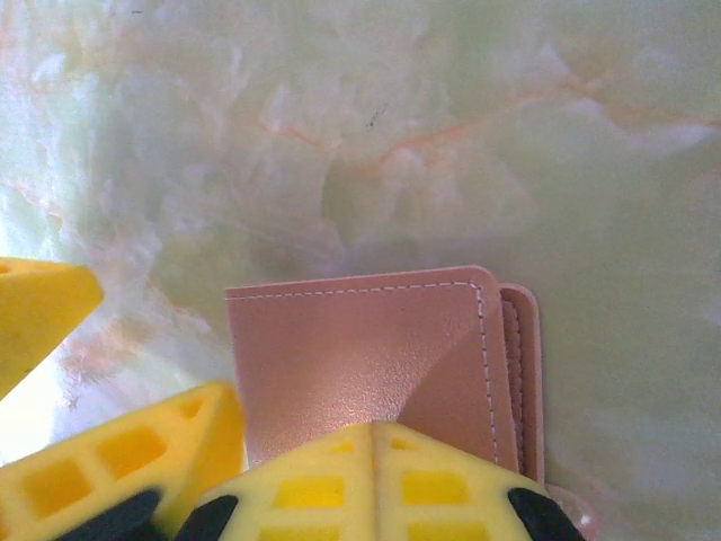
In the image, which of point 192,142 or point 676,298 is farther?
point 192,142

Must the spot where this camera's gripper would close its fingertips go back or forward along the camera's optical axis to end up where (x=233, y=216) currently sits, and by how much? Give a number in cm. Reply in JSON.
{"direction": "forward", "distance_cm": 3.5}

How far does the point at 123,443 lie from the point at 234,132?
0.271 ft

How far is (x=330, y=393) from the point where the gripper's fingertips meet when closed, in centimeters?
1.5

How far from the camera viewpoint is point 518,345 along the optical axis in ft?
0.280

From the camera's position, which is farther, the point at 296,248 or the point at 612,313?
the point at 296,248

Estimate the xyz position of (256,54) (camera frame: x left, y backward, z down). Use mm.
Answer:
(28, -114, -56)

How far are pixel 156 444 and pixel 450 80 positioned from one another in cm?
9.2

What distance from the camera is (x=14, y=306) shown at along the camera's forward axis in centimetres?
13.9

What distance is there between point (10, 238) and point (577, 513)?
0.892 feet

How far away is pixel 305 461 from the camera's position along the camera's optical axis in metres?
0.074

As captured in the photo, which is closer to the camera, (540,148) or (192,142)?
(540,148)

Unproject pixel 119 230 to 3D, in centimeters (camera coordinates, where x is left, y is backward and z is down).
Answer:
(9.2, -16.4, -1.5)

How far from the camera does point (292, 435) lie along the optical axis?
109 millimetres

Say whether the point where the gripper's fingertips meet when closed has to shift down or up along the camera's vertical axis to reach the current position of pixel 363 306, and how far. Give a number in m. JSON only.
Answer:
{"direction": "up", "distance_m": 0.029}

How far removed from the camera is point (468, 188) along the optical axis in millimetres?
89

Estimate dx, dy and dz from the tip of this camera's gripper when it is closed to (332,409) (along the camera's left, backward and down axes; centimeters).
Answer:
(0.9, -0.9, -0.4)

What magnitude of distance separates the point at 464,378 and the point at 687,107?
58 millimetres

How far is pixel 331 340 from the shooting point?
0.328 ft

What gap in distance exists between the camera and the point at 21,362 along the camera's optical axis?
0.480 feet

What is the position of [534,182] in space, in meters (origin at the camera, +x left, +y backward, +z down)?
(-0.032, -0.081, -0.017)

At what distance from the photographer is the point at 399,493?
0.065 m

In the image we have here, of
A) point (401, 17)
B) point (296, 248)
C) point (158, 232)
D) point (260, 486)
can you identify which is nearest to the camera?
point (260, 486)

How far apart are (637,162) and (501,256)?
0.091 feet

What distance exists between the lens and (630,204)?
2.89 inches

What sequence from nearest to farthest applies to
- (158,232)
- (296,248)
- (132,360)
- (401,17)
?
1. (401,17)
2. (296,248)
3. (158,232)
4. (132,360)
